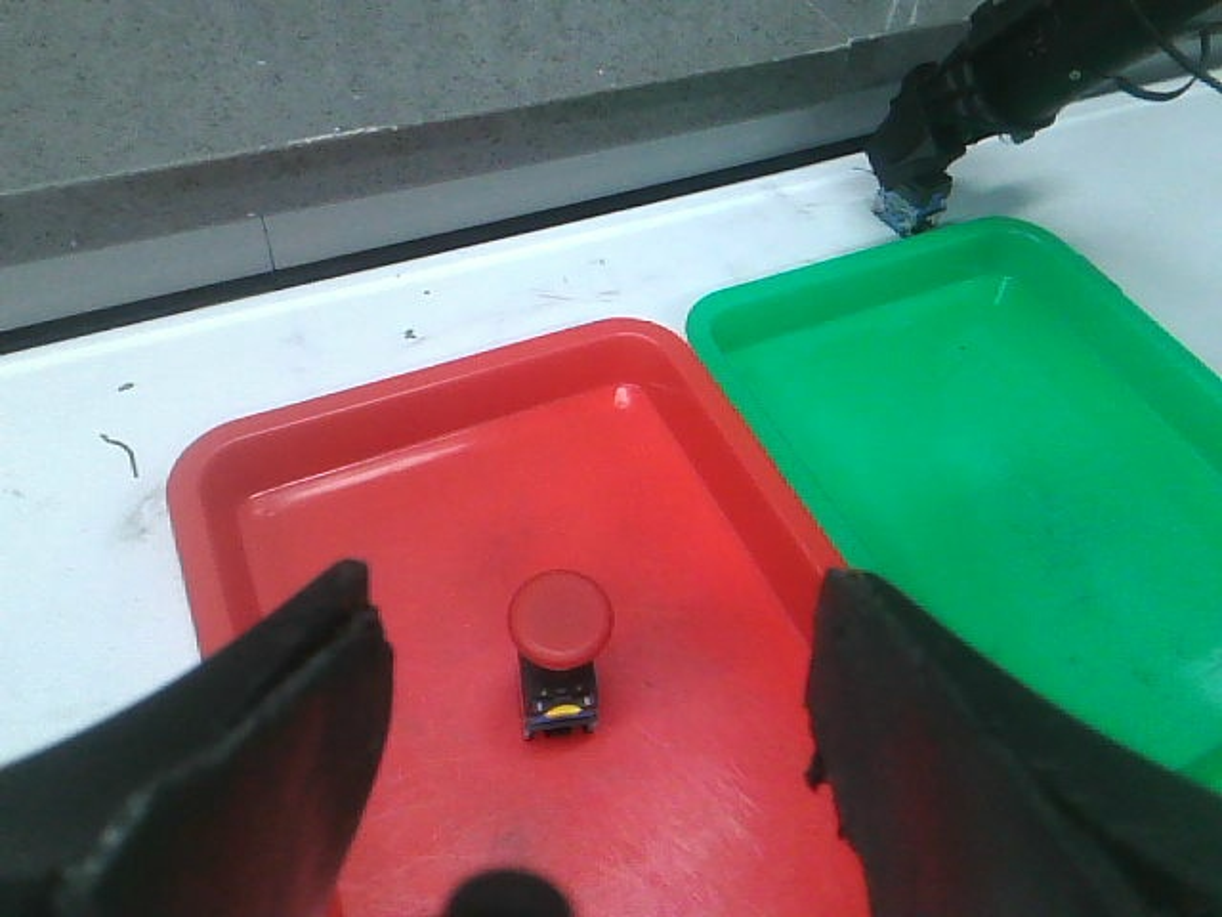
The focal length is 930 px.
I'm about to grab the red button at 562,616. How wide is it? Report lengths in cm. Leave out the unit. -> 3.7
